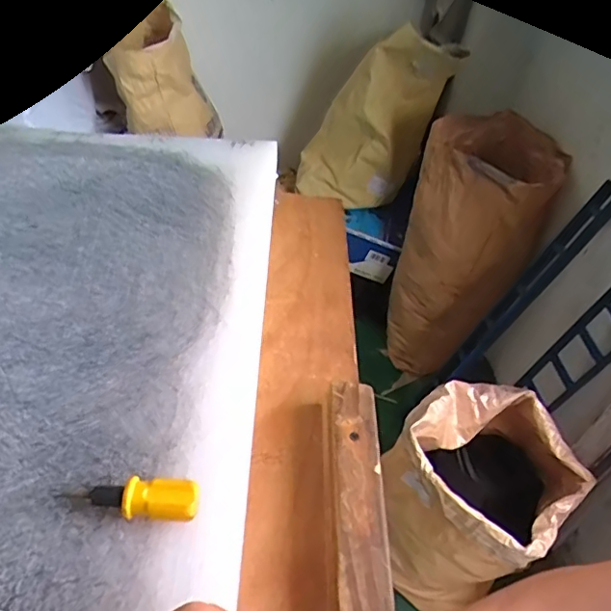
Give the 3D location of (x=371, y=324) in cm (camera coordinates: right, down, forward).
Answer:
(22.8, 6.5, 184.8)

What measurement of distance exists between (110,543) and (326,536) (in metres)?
0.16

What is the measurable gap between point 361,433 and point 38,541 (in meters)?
0.24

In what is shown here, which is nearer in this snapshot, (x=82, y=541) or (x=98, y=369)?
(x=82, y=541)

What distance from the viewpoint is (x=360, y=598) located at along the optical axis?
355 mm

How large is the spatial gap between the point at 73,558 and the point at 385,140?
1399 mm

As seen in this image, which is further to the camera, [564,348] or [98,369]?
[564,348]

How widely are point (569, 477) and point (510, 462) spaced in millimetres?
265

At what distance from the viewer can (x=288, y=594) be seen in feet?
1.27

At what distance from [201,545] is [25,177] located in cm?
47.3

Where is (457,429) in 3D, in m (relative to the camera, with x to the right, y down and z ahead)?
(0.322, 0.263, 1.133)

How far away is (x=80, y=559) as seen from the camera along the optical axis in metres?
0.34

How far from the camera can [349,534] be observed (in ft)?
1.26

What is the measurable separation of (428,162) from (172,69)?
28.70 inches

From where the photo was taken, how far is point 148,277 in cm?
51.8

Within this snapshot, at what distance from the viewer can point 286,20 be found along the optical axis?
1.64 m

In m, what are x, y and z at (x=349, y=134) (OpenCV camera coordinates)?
(0.130, -0.506, 1.581)

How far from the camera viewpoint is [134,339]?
46.5 centimetres

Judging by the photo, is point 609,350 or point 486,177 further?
point 486,177

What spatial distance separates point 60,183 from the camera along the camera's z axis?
24.07 inches

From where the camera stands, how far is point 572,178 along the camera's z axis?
1267 millimetres

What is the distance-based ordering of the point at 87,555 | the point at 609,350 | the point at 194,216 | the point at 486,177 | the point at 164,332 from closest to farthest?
1. the point at 87,555
2. the point at 164,332
3. the point at 194,216
4. the point at 609,350
5. the point at 486,177

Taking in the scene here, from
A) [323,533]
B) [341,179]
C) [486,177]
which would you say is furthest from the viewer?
[341,179]
